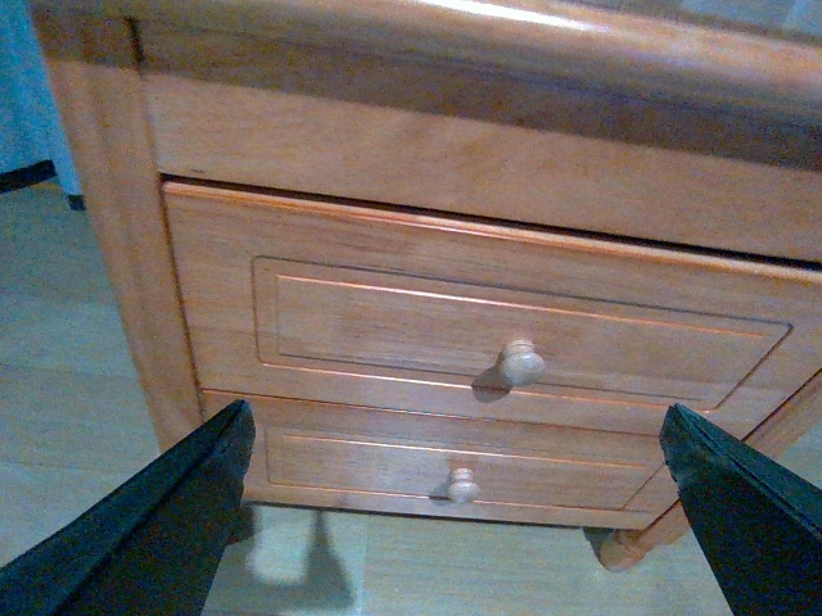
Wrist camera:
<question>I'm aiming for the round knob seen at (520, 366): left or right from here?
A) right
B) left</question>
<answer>A</answer>
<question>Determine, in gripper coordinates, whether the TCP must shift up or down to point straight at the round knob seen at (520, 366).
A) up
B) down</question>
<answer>B</answer>
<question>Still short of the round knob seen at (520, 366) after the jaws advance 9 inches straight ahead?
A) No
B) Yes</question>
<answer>A</answer>
